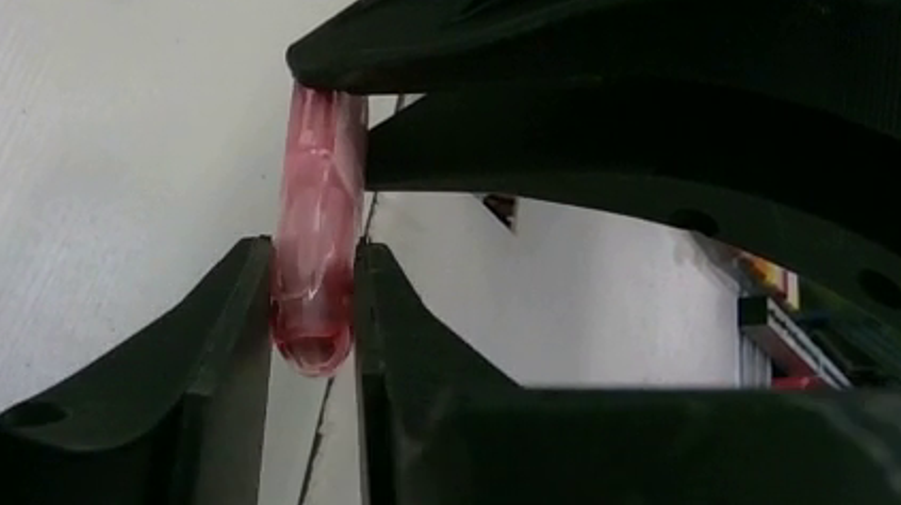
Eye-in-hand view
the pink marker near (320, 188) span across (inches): 0.6
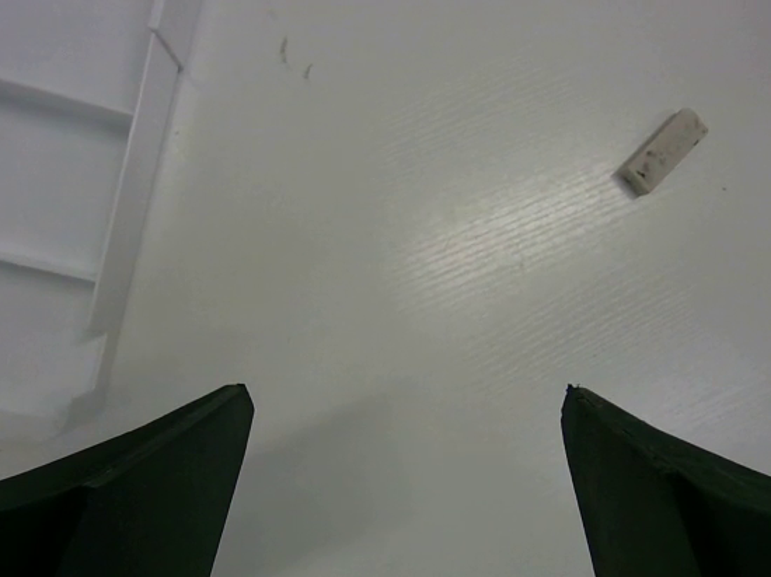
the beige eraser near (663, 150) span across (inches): 0.9
